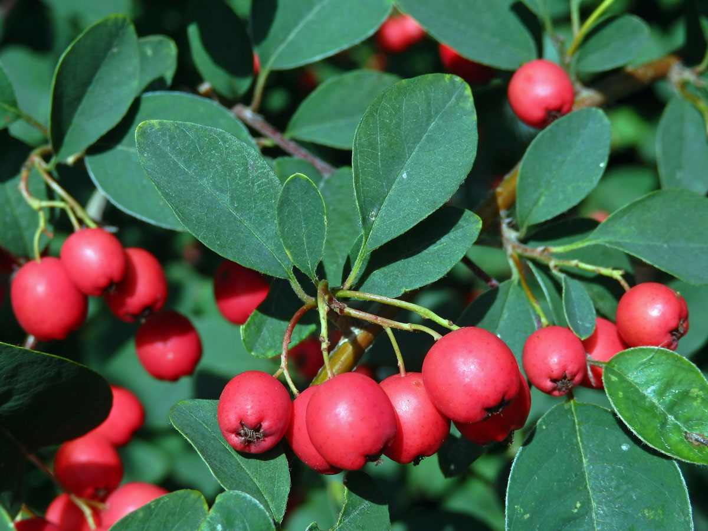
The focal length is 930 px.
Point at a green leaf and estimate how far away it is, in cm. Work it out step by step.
Pixel: (411, 153)
Edges: (364, 251), (449, 75)
Apparent span = sqrt((449 - 364)^2 + (251 - 75)^2) = 195 px
Real span: about 2.0 cm
Depth = focal length * real span / apparent span = 930 * 2.0 / 195 = 9.5 cm
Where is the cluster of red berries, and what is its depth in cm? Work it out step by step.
Pixel: (120, 290)
Edges: (24, 265), (199, 341)
Apparent span = sqrt((199 - 24)^2 + (341 - 265)^2) = 191 px
Real span: about 2.3 cm
Depth = focal length * real span / apparent span = 930 * 2.3 / 191 = 11.2 cm
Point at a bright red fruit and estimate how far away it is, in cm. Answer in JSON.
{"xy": [470, 374], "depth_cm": 8.6}
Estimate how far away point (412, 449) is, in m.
0.091
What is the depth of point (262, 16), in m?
0.126
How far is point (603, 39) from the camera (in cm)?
12.7
